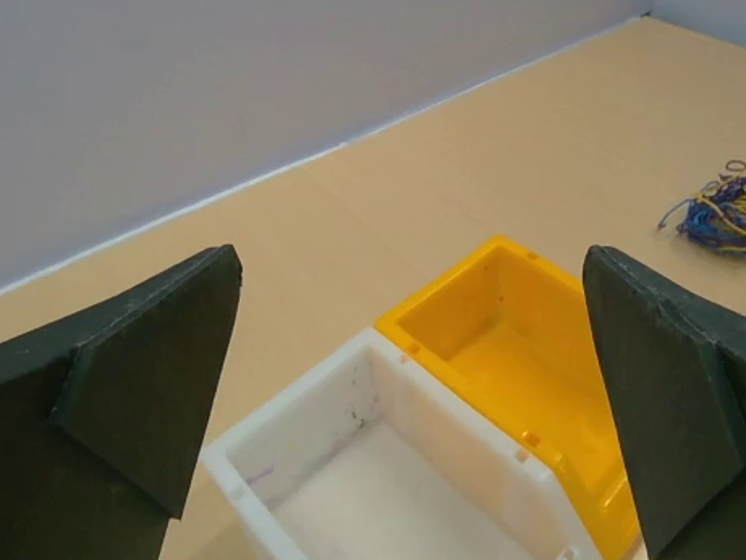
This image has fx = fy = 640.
distance from fingertips to the white bin at 368,466	12 in
gripper approach distance the yellow bin at 497,329	5 in
gripper lateral delta to the yellow bin at 497,329	right: 2 in
